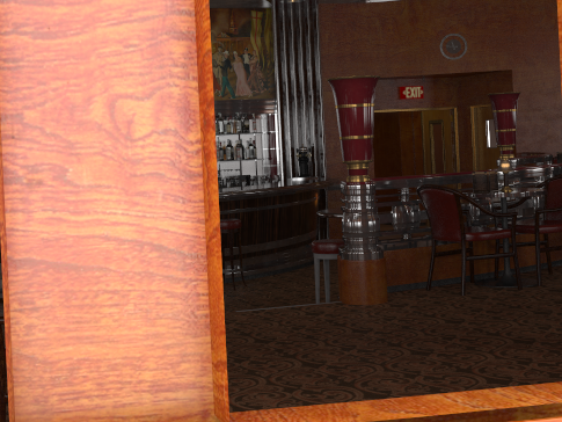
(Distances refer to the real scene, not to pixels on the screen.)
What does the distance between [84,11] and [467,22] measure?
13.4 metres

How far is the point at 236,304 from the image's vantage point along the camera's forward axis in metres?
10.3

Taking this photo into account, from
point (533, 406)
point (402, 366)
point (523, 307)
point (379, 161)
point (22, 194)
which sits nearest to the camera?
point (22, 194)

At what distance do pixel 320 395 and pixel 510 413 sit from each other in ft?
8.34

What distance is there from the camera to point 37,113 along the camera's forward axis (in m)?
2.08

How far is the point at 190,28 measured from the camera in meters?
2.15

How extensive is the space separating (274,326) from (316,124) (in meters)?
8.46

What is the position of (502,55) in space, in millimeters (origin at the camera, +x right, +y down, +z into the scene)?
(3134, -2232, 14975)

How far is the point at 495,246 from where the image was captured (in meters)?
8.64

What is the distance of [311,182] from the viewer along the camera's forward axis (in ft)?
43.5

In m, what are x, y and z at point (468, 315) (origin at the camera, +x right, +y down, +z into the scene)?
(1.20, 0.67, 6.89)

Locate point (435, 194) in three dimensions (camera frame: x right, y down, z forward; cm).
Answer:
(113, -13, 779)

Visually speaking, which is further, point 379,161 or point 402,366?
point 379,161

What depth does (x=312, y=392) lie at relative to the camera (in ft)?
16.2

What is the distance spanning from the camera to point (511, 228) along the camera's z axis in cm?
792

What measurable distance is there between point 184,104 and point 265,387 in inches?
122

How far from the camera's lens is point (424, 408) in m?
2.21

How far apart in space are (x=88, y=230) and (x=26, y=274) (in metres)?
0.16

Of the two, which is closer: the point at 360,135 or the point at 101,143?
the point at 101,143

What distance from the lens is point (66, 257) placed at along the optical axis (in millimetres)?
2115

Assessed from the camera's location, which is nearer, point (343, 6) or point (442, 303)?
point (442, 303)

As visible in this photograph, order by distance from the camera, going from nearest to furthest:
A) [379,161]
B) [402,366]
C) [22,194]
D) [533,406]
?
[22,194] < [533,406] < [402,366] < [379,161]

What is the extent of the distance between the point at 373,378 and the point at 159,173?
10.7 feet
